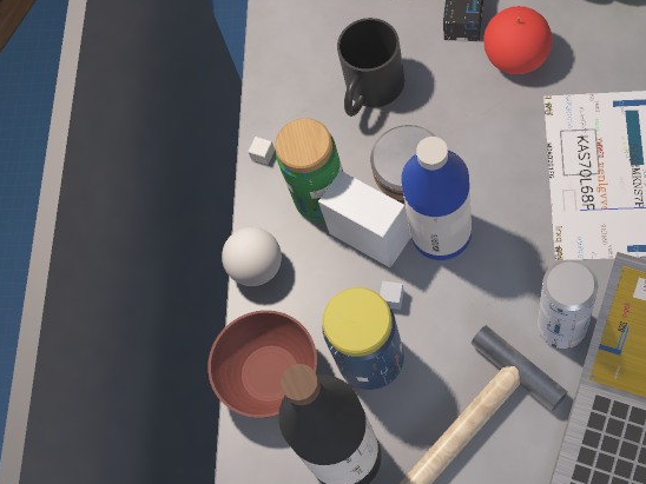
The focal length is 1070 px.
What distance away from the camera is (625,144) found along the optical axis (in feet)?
4.030

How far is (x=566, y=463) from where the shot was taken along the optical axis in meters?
1.090

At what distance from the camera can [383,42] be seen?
128.3 cm

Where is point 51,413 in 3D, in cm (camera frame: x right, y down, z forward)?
(-25.8, 16.4, 102.7)

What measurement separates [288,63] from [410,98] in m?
0.164

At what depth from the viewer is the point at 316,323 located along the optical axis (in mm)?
1200

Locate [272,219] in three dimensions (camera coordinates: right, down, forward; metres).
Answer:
(-0.059, -0.026, 1.257)

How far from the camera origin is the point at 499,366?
1.136m

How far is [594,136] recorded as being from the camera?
123.8cm

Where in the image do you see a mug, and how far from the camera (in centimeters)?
[370, 52], 130.8 centimeters

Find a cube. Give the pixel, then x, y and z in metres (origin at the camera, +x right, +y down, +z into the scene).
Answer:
[393,293], at (0.077, 0.057, 1.176)

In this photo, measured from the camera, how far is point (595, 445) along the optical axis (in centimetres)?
109.1

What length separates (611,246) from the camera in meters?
1.184
